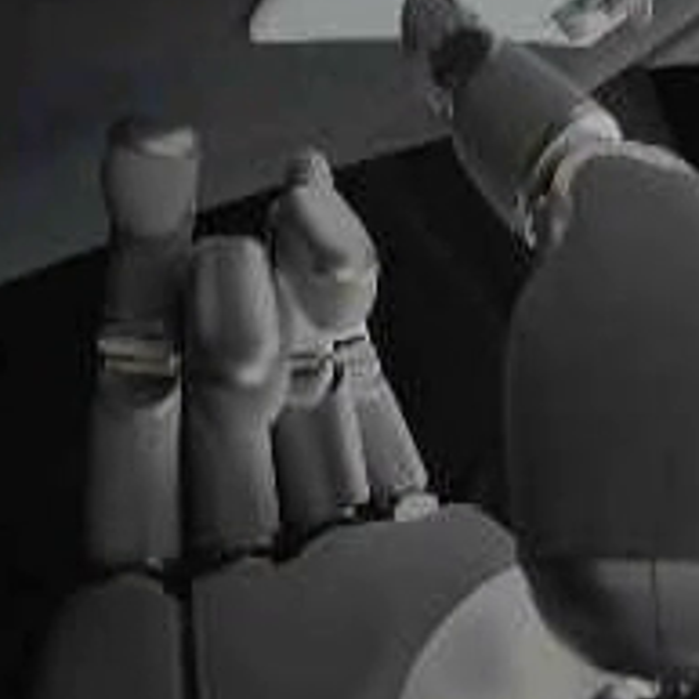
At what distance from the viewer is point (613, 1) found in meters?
0.243

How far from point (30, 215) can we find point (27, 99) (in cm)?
7.5

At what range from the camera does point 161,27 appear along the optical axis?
0.439 ft

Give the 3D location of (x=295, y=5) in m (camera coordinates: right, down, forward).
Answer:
(-0.021, -0.091, 0.147)

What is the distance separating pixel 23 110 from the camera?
13.3cm

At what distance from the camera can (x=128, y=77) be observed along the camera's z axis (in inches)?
5.83

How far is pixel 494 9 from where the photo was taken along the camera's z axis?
22.6 cm

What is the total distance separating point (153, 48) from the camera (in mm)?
142

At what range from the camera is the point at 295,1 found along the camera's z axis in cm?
14.4

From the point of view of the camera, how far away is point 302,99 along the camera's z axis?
23.2cm

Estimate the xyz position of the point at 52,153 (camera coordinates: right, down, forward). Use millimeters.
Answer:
(-114, -53, 162)

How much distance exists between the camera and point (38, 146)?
0.503 feet

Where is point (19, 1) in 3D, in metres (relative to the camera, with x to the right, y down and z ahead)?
(-0.086, -0.063, 0.096)
